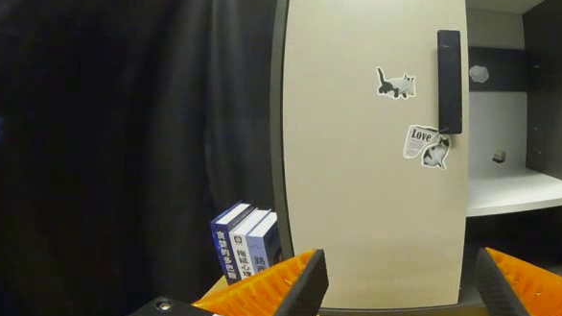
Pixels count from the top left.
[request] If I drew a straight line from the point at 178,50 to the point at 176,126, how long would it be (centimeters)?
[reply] About 21.7 centimeters.
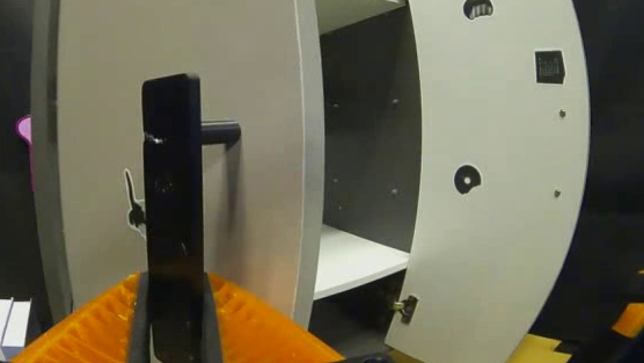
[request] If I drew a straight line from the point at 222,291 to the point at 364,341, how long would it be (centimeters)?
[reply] About 63.6 centimeters.
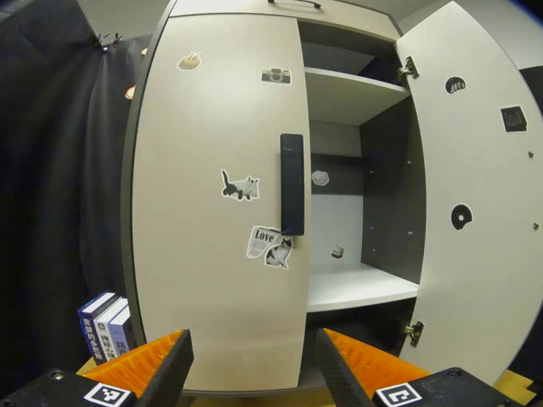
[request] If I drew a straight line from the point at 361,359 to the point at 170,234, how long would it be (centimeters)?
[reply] About 28.2 centimeters.
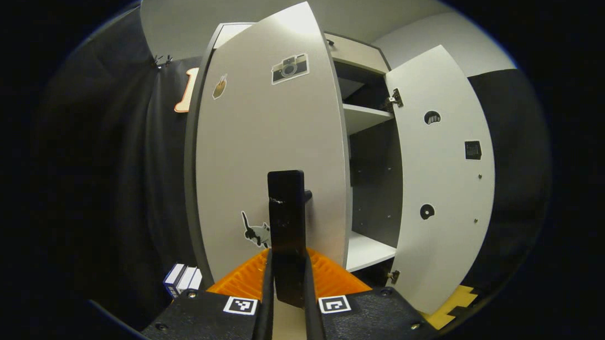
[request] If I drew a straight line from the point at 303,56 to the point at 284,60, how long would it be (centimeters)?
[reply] About 2.3 centimeters.
